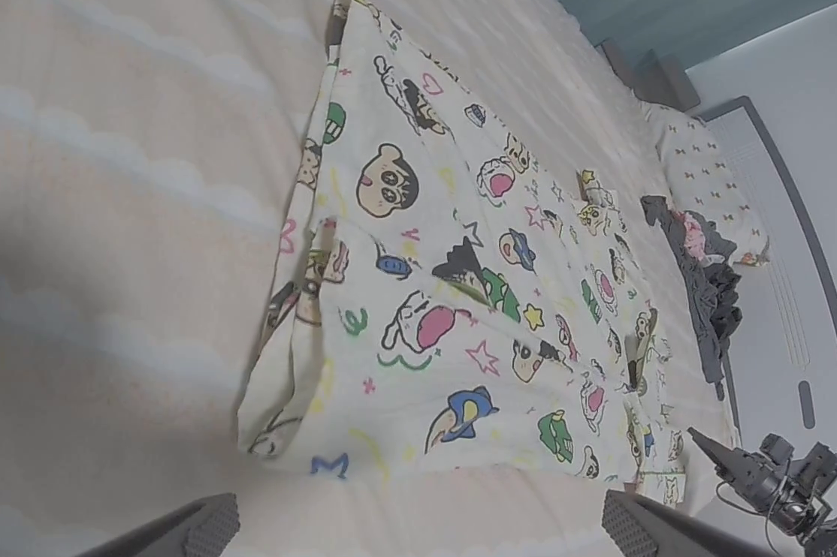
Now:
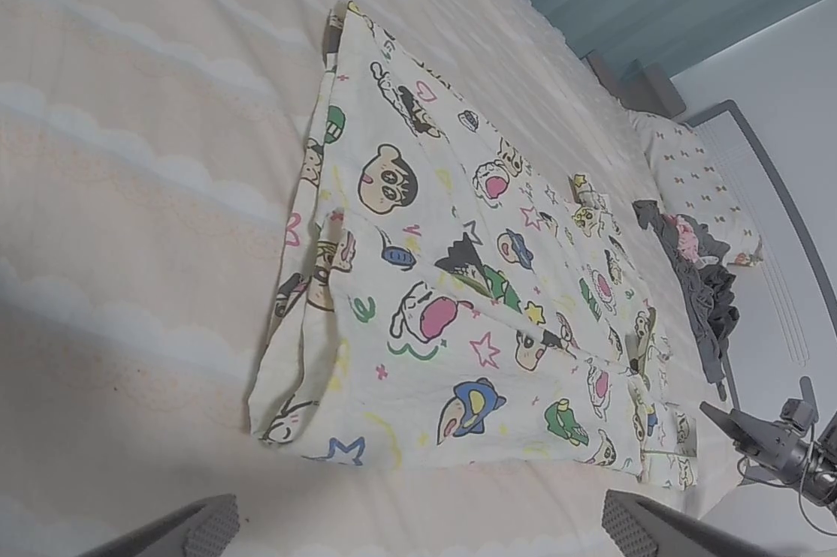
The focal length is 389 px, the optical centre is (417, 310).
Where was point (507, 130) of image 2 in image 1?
[515, 125]
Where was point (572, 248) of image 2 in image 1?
[576, 247]
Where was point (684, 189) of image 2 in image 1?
[693, 185]
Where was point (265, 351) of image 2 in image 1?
[256, 363]
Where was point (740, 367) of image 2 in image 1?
[739, 369]
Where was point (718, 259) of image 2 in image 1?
[724, 258]
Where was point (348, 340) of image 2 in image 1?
[333, 358]
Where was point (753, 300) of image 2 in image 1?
[757, 301]
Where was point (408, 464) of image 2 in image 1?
[397, 473]
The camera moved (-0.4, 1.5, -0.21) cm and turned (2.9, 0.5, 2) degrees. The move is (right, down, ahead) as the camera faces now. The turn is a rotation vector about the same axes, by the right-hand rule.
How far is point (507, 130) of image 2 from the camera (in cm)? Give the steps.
In image 1: (515, 125)
Lens distortion: too large to triangulate
Estimated depth ≈ 42.4 cm
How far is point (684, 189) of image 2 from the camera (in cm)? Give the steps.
In image 1: (693, 185)
Lens distortion: too large to triangulate
Estimated depth ≈ 114.5 cm
